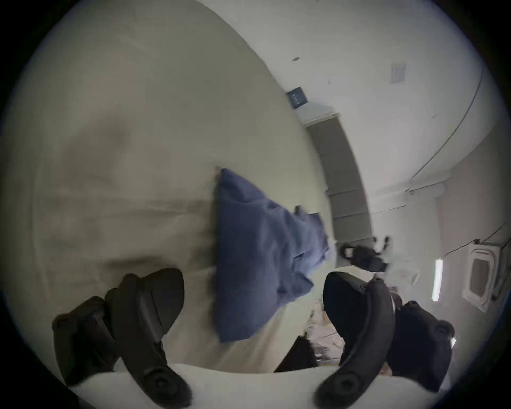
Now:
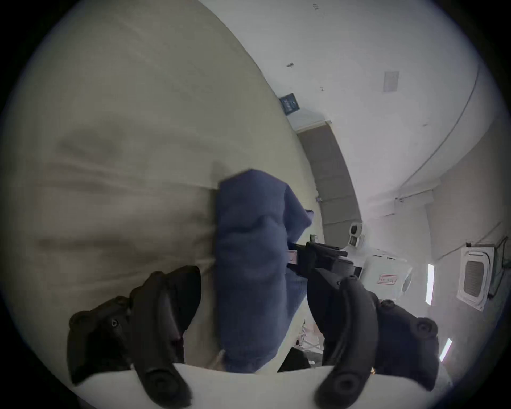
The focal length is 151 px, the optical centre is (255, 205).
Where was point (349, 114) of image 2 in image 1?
[357, 107]
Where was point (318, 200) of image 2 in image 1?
[328, 194]
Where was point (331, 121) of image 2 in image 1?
[339, 113]
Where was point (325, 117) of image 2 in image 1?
[334, 109]
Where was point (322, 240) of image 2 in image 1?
[332, 234]
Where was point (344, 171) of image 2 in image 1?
[353, 164]
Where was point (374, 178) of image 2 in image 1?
[384, 170]
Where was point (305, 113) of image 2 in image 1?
[313, 106]
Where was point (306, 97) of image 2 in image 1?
[314, 90]
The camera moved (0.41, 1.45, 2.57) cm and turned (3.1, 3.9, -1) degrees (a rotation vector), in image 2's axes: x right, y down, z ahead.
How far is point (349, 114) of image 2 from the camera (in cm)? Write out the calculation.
Same point in image 1: (357, 107)
Lens distortion: too large to triangulate
Depth ≈ 101.2 cm
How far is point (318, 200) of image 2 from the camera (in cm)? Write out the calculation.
Same point in image 1: (328, 194)
Lens distortion: small
Corrected for the turn = (328, 194) rotated by (-3.1, -3.9, 1) degrees = (316, 204)
Shift in y = 204 − 200 = 4 px, too small to triangulate
Depth ≈ 91.3 cm
